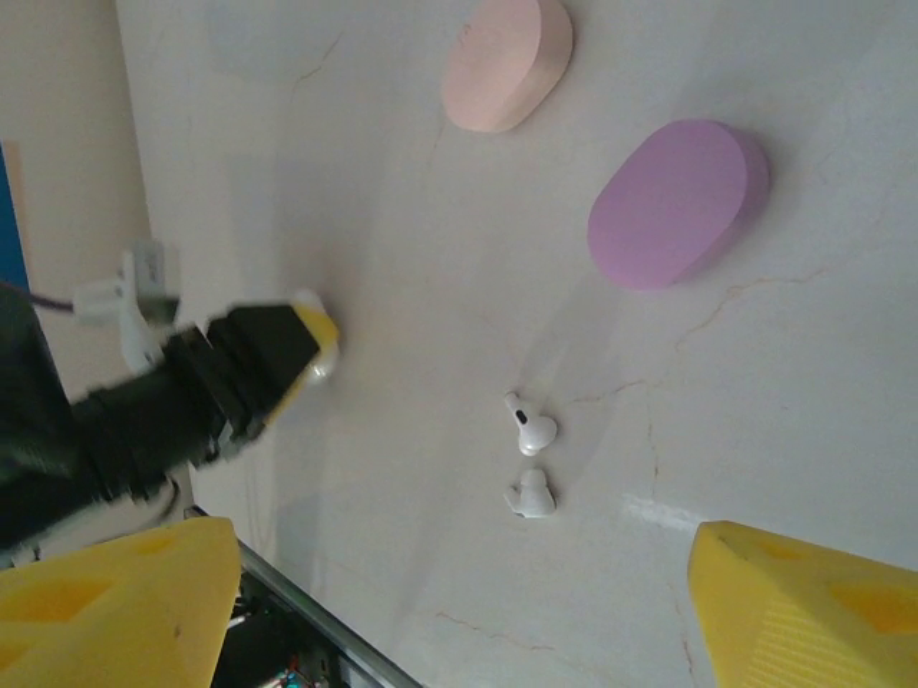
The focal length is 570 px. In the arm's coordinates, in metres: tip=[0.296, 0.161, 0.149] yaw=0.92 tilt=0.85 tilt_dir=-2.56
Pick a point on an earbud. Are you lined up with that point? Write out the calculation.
Earbud: pixel (531, 500)
Going straight down, the gripper lands at: (768, 389)
Offset right in the picture ≈ -0.089 m
Offset up in the picture ≈ -0.071 m
Picture right, in the arm's axes = (cos(yaw), sin(yaw)) = (cos(0.92), sin(0.92)) = (0.606, 0.796)
Picture up, in the arm's axes = (-sin(yaw), cos(yaw)) = (-0.796, 0.606)
Move = offset right × picture right + offset up × picture up = -0.089 × (0.606, 0.796) + (-0.071) × (-0.796, 0.606) = (0.003, -0.114) m
Goal = tip + move = (0.296, 0.161) + (0.003, -0.114) = (0.299, 0.047) m
Length of the move = √(0.003² + (-0.114)²) = 0.114 m
Lined up (within 0.02 m)? 0.114 ≥ 0.02, so no
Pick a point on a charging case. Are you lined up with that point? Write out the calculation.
Charging case: pixel (511, 53)
Going straight down, the gripper lands at: (768, 389)
Offset right in the picture ≈ -0.093 m
Offset up in the picture ≈ 0.116 m
Picture right, in the arm's axes = (cos(yaw), sin(yaw)) = (cos(0.92), sin(0.92)) = (0.606, 0.796)
Picture up, in the arm's axes = (-sin(yaw), cos(yaw)) = (-0.796, 0.606)
Move = offset right × picture right + offset up × picture up = -0.093 × (0.606, 0.796) + 0.116 × (-0.796, 0.606) = (-0.149, -0.004) m
Goal = tip + move = (0.296, 0.161) + (-0.149, -0.004) = (0.147, 0.157) m
Length of the move = √((-0.149)² + (-0.004)²) = 0.149 m
Lined up (within 0.02 m)? 0.149 ≥ 0.02, so no
